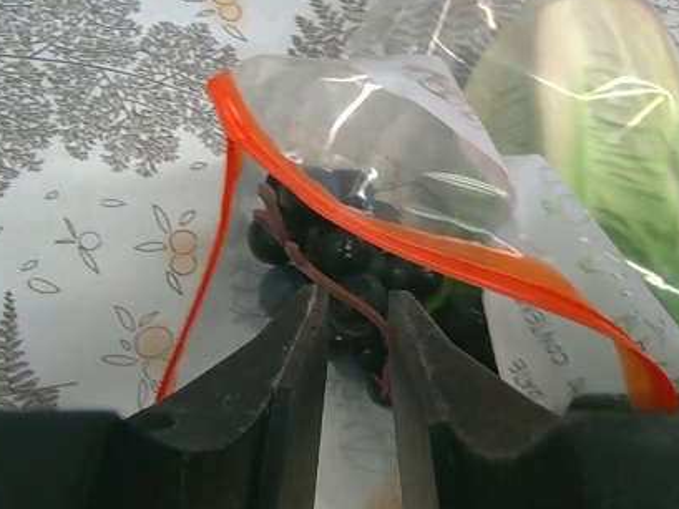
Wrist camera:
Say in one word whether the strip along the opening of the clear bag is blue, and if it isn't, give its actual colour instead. Orange
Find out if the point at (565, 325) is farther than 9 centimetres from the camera Yes
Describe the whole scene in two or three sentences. A dark two-fingered gripper reaches toward an open clear plastic bag holding dark, round grapes on a stem. The bag lies on a white surface printed with leafy and floral patterns. A pale green leafy vegetable in clear plastic sits at the upper right.
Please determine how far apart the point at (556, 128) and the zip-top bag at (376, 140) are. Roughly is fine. 10 centimetres
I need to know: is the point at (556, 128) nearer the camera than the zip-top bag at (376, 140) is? No
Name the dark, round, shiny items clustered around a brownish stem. Dark grapes
